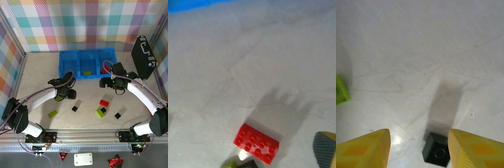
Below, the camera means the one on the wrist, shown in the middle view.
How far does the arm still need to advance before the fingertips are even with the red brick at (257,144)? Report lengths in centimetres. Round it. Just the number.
9
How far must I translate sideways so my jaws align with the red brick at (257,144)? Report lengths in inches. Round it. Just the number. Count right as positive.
1
